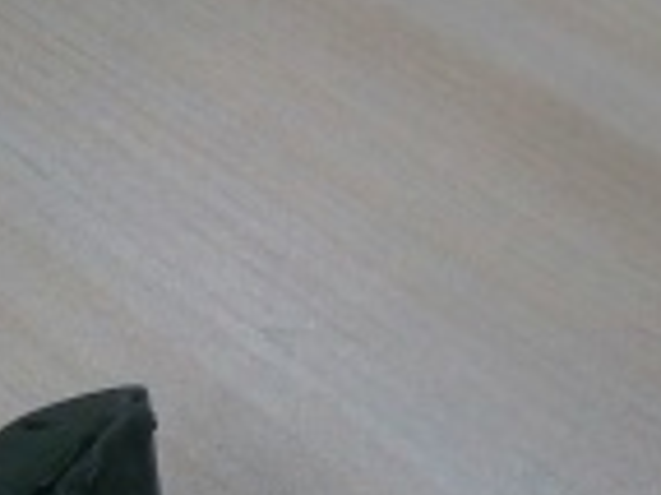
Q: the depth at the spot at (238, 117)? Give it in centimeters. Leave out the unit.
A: 13.7
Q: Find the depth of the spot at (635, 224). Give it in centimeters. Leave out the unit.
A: 11.9
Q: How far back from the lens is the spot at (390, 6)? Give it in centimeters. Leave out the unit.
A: 14.5
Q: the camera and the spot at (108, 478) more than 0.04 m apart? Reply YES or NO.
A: YES
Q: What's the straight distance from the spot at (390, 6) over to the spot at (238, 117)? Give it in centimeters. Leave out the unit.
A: 2.7
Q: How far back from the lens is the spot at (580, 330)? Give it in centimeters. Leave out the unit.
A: 11.2
